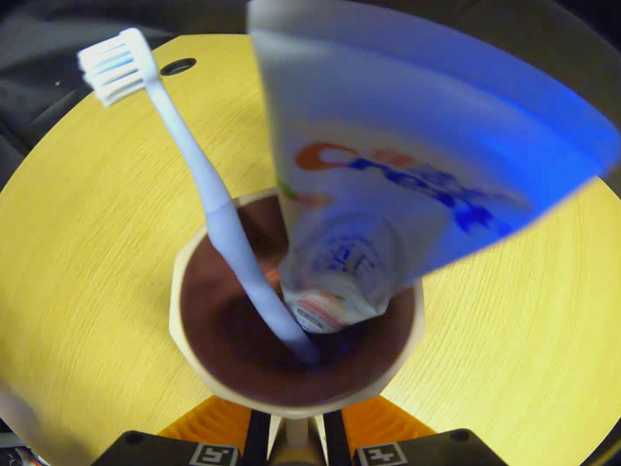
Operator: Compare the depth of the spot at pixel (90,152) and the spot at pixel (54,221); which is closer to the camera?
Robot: the spot at pixel (54,221)
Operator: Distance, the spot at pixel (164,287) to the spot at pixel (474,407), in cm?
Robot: 24.7 cm
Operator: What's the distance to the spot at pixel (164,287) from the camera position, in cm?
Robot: 17.5 cm
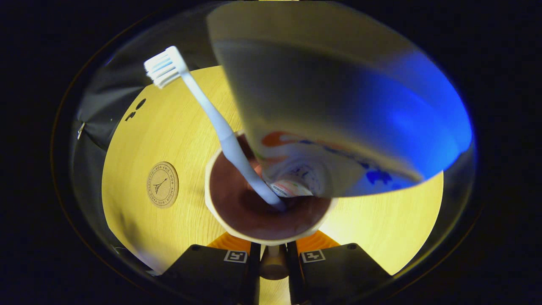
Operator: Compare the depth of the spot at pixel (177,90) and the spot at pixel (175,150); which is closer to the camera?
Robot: the spot at pixel (175,150)
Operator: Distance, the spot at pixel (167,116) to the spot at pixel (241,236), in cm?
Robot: 31.5 cm
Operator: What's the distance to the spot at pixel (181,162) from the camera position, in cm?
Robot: 19.0 cm
